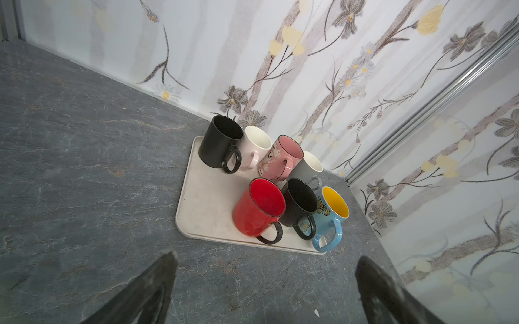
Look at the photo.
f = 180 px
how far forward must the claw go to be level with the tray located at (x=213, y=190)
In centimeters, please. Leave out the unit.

27.7

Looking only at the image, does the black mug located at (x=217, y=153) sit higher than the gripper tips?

yes

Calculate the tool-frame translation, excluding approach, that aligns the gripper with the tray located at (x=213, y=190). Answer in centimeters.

11.3 to the left and 15.4 down

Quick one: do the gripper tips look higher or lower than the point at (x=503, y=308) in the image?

higher

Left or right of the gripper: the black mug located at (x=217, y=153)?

left

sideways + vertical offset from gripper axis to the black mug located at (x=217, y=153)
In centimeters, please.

10.9 to the left and 9.1 down

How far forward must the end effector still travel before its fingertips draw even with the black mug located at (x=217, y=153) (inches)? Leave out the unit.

13.0

